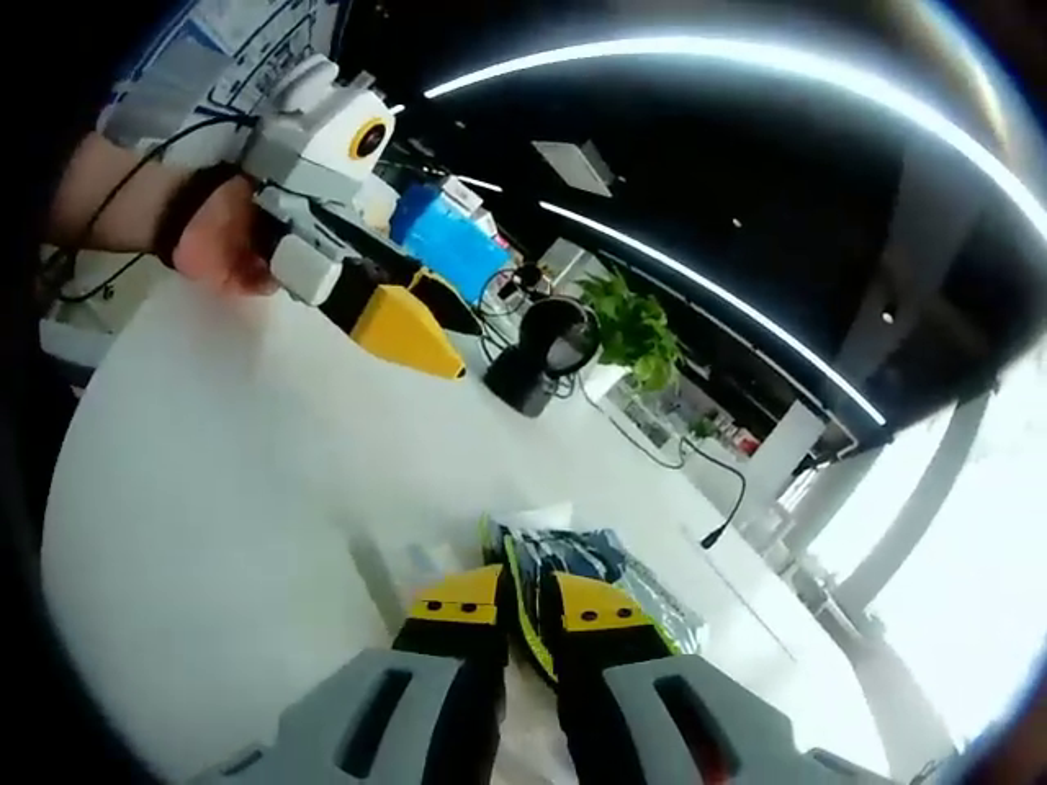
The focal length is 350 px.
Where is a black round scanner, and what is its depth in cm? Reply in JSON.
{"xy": [527, 350], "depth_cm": 37.1}
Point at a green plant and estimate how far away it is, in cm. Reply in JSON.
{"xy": [630, 319], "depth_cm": 80.6}
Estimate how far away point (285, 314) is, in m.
0.19
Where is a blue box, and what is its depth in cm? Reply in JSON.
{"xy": [450, 242], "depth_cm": 55.6}
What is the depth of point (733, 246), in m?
2.89
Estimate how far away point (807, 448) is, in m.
4.19
